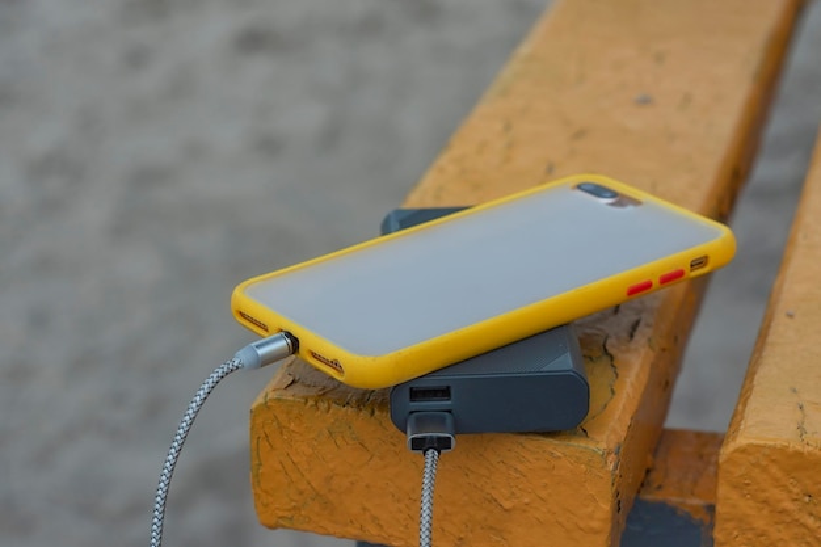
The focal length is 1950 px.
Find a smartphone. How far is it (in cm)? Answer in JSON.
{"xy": [479, 277], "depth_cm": 67.7}
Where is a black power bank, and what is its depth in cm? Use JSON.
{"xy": [500, 375], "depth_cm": 62.4}
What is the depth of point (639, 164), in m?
0.867
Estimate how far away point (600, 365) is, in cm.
68.2
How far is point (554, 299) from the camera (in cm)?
65.2
